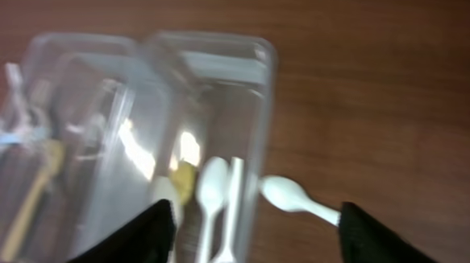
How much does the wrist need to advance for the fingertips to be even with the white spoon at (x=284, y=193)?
15.8 cm
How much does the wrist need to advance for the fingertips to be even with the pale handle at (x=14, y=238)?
16.2 cm
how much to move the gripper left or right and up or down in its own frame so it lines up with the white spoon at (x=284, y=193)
right: 3.1 cm, down: 12.7 cm
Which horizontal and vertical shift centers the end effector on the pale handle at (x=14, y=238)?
left: 30.7 cm, down: 20.6 cm
